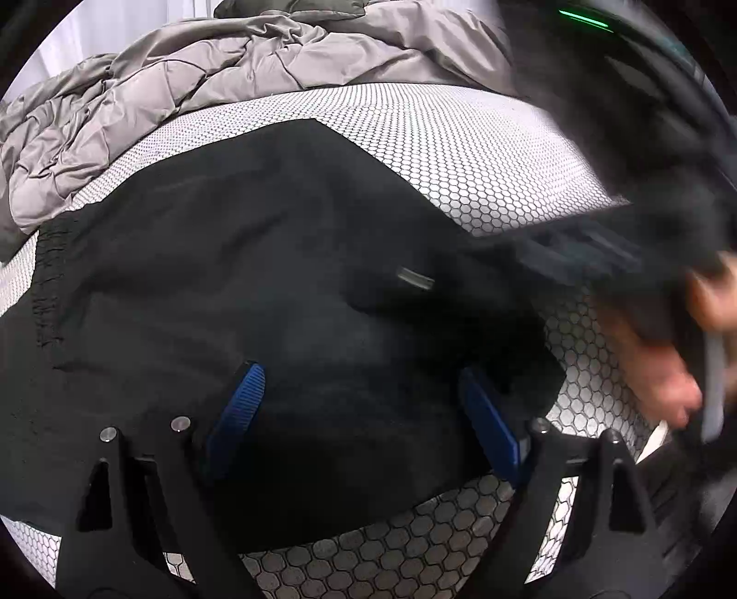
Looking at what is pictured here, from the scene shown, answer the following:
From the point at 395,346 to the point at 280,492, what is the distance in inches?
3.91

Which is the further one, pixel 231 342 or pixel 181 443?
pixel 231 342

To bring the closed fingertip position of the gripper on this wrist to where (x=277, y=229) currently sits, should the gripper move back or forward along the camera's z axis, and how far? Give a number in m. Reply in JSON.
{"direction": "forward", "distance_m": 0.075}

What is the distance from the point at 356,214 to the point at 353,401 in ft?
0.45

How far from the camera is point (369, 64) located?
0.48 m

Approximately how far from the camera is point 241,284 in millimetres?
180

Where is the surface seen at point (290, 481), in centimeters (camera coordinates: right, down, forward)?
(-3.4, 9.0, 10.9)

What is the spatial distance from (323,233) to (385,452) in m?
0.15

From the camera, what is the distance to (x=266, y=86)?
466 mm

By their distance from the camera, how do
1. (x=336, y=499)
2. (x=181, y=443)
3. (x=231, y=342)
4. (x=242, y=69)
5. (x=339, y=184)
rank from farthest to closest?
(x=242, y=69) > (x=339, y=184) > (x=231, y=342) > (x=336, y=499) > (x=181, y=443)

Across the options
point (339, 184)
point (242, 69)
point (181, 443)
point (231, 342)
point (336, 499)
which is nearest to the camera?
point (181, 443)

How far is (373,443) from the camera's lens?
123mm

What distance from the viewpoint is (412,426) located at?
0.13m

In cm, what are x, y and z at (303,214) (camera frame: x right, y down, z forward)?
(-4.6, -6.1, 21.4)

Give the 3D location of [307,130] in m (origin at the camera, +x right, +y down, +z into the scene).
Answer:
(-0.059, -0.175, 0.266)

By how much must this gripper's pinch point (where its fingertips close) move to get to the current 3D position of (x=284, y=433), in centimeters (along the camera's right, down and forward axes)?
(-3.8, 3.4, -0.7)

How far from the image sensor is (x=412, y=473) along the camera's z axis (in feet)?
0.37

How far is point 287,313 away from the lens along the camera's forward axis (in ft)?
0.55

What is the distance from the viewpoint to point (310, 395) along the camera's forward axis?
137mm

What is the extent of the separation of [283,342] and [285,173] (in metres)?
0.16

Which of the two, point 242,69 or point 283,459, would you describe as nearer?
point 283,459

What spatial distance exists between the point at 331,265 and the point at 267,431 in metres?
0.11

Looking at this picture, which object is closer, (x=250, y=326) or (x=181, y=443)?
(x=181, y=443)

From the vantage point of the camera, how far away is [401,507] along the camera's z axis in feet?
0.34

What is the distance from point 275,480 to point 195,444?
0.195 ft

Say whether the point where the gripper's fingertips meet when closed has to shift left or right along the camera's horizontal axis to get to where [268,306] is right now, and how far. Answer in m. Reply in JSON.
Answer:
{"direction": "left", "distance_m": 0.058}

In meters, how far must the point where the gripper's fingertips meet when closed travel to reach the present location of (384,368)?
0.02
